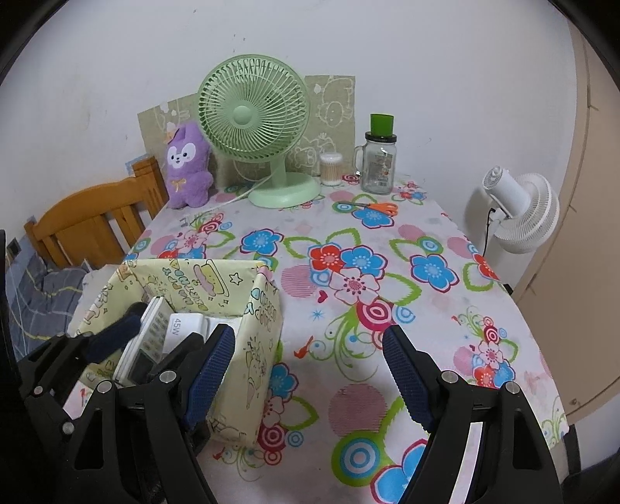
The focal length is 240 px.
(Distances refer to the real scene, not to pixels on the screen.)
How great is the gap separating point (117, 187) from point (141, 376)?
2.095ft

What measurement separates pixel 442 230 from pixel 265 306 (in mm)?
376

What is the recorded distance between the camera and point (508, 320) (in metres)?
0.24

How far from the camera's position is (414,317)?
0.886ft

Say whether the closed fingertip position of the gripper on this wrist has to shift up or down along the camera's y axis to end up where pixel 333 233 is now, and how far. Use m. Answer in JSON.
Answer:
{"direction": "up", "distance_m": 0.093}

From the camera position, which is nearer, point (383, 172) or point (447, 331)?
point (447, 331)

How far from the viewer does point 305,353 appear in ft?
0.81

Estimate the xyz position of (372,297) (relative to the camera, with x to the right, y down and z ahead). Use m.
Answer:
(0.083, 0.041, 0.301)

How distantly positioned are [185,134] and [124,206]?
1.058ft

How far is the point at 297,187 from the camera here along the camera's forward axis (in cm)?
51.7

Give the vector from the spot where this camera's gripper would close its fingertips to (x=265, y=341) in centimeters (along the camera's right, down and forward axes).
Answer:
(-3.8, 3.0, 7.0)

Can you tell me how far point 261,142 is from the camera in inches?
14.68

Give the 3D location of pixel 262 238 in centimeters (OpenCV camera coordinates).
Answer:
(-7.9, -4.8, 41.4)

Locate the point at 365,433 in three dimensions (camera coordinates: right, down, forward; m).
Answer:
(0.053, 0.155, 0.177)

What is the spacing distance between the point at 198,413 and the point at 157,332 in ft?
0.69

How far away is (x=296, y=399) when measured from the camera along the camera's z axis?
0.21 metres

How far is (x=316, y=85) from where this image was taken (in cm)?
46.4

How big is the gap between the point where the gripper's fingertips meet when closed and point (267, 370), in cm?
10.7

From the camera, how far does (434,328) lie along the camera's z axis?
255 mm

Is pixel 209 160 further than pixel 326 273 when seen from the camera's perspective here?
Yes

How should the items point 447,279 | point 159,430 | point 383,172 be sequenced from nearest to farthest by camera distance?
point 159,430
point 447,279
point 383,172

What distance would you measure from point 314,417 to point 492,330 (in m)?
0.25

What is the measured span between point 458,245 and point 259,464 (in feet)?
1.45

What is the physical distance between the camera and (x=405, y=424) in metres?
0.18

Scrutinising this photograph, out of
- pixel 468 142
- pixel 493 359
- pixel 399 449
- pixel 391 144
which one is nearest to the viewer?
pixel 399 449

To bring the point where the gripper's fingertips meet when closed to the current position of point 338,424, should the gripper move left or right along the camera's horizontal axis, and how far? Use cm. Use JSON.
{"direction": "right", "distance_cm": 2.7}

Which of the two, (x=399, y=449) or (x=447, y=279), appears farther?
(x=447, y=279)
